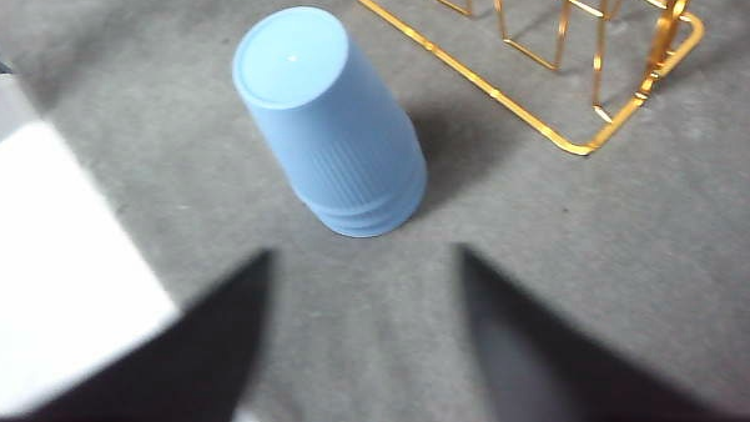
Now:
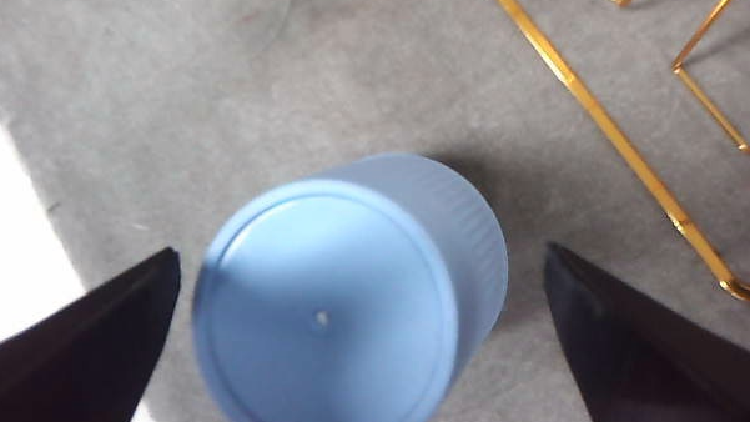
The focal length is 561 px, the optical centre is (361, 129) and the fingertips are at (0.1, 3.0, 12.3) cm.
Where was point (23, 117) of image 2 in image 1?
[99, 159]
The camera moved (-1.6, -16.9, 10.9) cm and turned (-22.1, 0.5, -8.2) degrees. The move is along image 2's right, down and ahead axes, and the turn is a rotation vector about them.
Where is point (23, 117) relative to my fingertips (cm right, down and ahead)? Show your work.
Same point in image 1: (99, 159)
Lens distortion: small
Corrected for the turn = (99, 159) rotated by (22.1, -0.5, 8.2) degrees = (89, -107)
Parallax in y = -107 − 117 = -224 px
Pixels from centre = -107 − 129 = -236 px
Depth = (focal length × move down − pixels from centre × move ahead) / parallax = (561 × (-16.9) − (-236) × 10.9) / (-224) = (-9480.9 − (-2572.4)) / (-224) = -6908.5 / (-224) = 30.8 cm
Right of the camera ≈ -18.4 cm
Down from the camera ≈ -0.6 cm
Offset = (right, down, depth) − fingertips = (-18.4, -0.6, 30.8) − (0.1, 3.0, 12.3) = (-18.5, -3.6, 18.5) cm
If I closed now, would that point be between the fingertips? no
